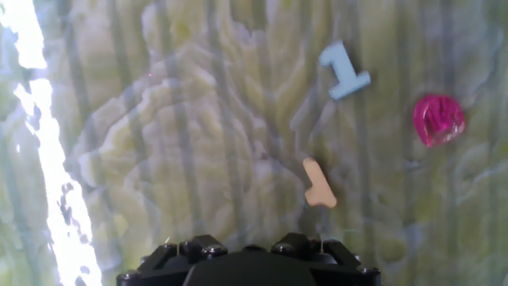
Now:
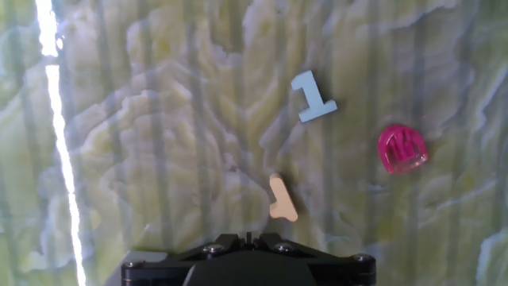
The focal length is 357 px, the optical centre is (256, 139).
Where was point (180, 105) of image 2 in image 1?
[204, 92]
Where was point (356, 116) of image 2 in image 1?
[389, 89]
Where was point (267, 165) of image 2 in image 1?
[300, 149]
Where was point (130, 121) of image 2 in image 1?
[152, 114]
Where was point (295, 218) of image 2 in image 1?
[334, 204]
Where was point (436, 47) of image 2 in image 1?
[464, 10]
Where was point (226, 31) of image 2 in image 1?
[248, 9]
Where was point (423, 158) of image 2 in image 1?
[459, 128]
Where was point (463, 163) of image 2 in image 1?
[498, 129]
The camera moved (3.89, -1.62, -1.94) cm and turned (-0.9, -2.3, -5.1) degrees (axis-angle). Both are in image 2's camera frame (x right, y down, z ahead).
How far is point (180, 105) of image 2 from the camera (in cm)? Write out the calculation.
Same point in image 1: (204, 92)
Lens distortion: small
With the camera's turn undone = (204, 92) rotated by (0.9, 2.3, 5.1) degrees = (223, 83)
Disparity in x = 223 - 180 = 43 px
Pixels from centre = 223 - 256 = -33 px
Depth = (focal length × move right - pixels from centre × move ahead) / disparity = (357 × 3.89 - (-33) × (-1.94)) / 43 = (1388.73 - 64.02) / 43 = 1324.71 / 43 = 30.8 cm
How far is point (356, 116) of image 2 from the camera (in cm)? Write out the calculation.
Same point in image 1: (389, 89)
Lens distortion: small
With the camera's turn undone = (389, 89) rotated by (0.9, 2.3, 5.1) degrees = (410, 95)
Disparity in x = 410 - 356 = 54 px
Pixels from centre = 410 - 256 = 154 px
Depth = (focal length × move right - pixels from centre × move ahead) / disparity = (357 × 3.89 - 154 × (-1.94)) / 54 = (1388.73 - (-298.76)) / 54 = 1687.49 / 54 = 31.2 cm
